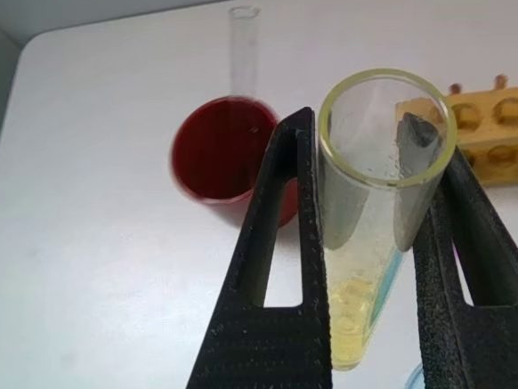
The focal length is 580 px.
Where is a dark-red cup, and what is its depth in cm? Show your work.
Location: (225, 130)
Opposite edges: (200, 201), (237, 96)
Apparent size = sqrt((237 - 200)^2 + (201 - 96)^2) = 111 px
Actual size ≈ 8.4 cm
Distance = focal length * actual size / apparent size = 580 * 8.4 / 111 = 43.9 cm
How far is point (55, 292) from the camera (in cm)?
48.6
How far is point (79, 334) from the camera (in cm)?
46.5
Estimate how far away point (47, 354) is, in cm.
46.4
